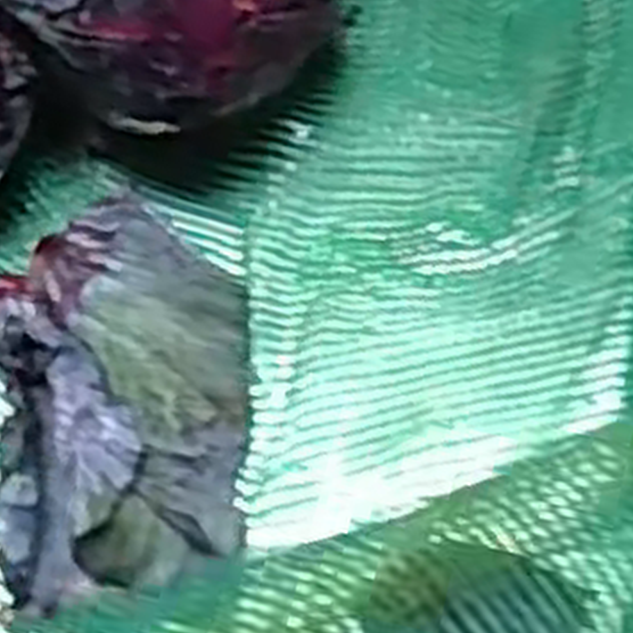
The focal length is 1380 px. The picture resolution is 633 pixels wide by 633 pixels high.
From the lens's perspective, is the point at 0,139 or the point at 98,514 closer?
the point at 98,514

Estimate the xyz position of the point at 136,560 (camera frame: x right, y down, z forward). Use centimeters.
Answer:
(-6.1, 8.3, 48.2)

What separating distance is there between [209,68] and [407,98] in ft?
0.345

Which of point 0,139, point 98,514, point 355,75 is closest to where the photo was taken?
point 98,514

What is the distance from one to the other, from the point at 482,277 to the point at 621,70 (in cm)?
11.6

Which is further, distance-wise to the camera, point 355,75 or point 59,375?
point 355,75

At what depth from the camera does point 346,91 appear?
0.587 m

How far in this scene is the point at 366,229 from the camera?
0.567 metres

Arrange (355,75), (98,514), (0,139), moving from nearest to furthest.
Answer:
(98,514) < (0,139) < (355,75)

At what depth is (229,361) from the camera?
0.539 m

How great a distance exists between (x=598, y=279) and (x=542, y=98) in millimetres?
89

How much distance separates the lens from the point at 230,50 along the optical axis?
50.3cm

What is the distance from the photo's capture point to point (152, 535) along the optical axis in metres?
0.485

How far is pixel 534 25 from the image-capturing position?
0.594m

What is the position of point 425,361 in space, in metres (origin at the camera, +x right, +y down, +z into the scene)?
(0.042, 0.017, 0.527)

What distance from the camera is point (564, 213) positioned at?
0.555 m

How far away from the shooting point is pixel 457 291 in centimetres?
54.9

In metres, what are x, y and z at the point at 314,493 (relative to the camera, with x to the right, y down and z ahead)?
(0.000, 0.064, 0.507)

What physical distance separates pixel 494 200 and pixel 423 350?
0.074 metres

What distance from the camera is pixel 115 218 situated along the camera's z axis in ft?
1.767

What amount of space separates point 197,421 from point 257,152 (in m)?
0.117

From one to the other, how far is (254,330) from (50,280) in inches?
3.16

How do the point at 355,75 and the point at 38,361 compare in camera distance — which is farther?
the point at 355,75
